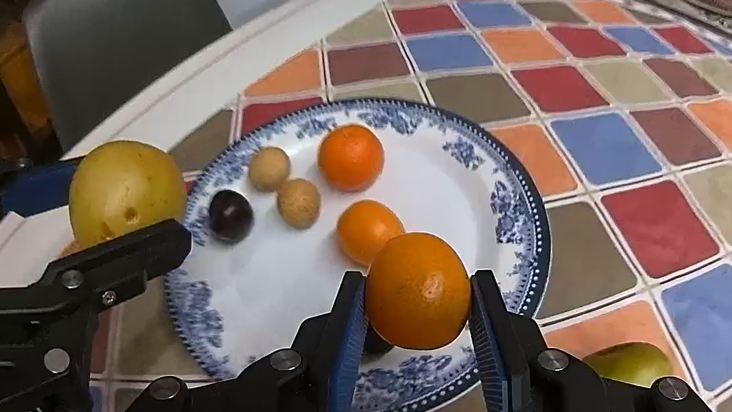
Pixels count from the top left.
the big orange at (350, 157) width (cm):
3.9
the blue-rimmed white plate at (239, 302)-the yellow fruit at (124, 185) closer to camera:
yellow fruit
